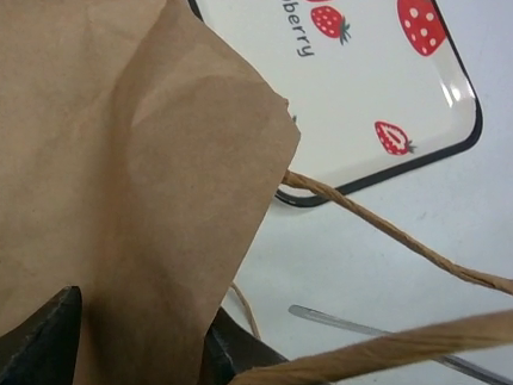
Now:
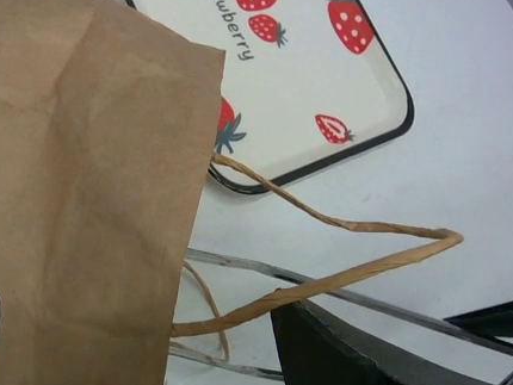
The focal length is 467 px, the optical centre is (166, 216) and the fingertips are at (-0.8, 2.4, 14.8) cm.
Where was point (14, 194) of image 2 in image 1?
[66, 221]
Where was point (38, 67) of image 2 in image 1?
[99, 63]
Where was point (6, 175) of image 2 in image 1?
[56, 194]
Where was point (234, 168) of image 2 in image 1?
[294, 185]
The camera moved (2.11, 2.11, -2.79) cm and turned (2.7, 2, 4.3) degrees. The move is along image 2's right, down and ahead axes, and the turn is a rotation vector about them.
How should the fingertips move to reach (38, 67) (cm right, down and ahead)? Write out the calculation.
Same point in image 1: (99, 63)
Lens distortion: small
Corrected for the turn = (99, 63) rotated by (-2.7, -2, -4.3) degrees = (73, 92)
Shift in x = 73 - 38 = 35 px
Pixels from centre = 73 - 166 = -93 px
Depth = (focal length * move right - pixels from centre * move ahead) / shift = (467 * 2.11 - (-93) * (-2.79)) / 35 = (985.37 - 259.47) / 35 = 725.9 / 35 = 20.7 cm
Right of the camera = (x - centre x) * depth / focal length = (38 - 166) * 20.7 / 467 = -5.7 cm
Down from the camera = (y - centre y) * depth / focal length = (67 - 216) * 20.7 / 467 = -6.6 cm
Offset = (right, down, depth) - fingertips = (-5.7, -6.6, 20.7) - (-0.8, 2.4, 14.8) = (-4.9, -9.0, 5.9) cm
Between the fingers? no
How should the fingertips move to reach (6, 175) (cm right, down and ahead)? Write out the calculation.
Same point in image 1: (56, 194)
Lens distortion: small
Corrected for the turn = (56, 194) rotated by (-2.7, -2, -4.3) degrees = (38, 225)
Shift in y = 225 - 175 = 50 px
Pixels from centre = 225 - 216 = 9 px
Depth = (focal length * move down - pixels from centre * move ahead) / shift = (467 * 2.11 - 9 * (-2.79)) / 50 = (985.37 - (-25.11)) / 50 = 1010.48 / 50 = 20.2 cm
Right of the camera = (x - centre x) * depth / focal length = (6 - 166) * 20.2 / 467 = -6.9 cm
Down from the camera = (y - centre y) * depth / focal length = (175 - 216) * 20.2 / 467 = -1.8 cm
Offset = (right, down, depth) - fingertips = (-6.9, -1.8, 20.2) - (-0.8, 2.4, 14.8) = (-6.1, -4.2, 5.4) cm
Between the fingers? no
